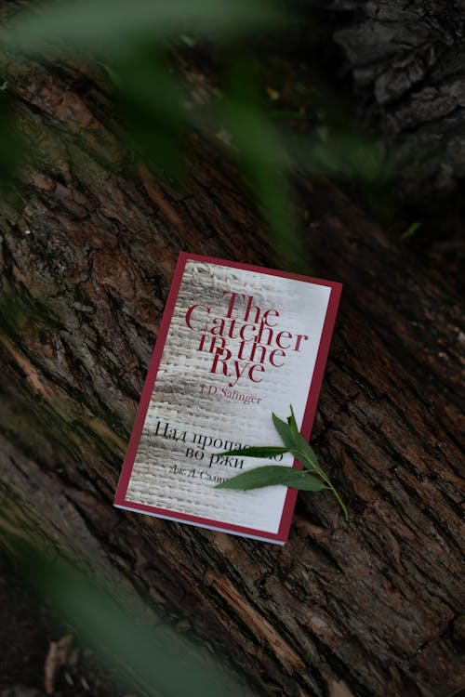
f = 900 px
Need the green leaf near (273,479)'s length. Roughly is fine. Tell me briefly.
0.07 m.

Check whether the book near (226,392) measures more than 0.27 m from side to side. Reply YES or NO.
NO

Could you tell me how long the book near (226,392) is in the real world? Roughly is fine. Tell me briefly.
0.18 m end to end.

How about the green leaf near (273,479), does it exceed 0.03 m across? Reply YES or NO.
NO

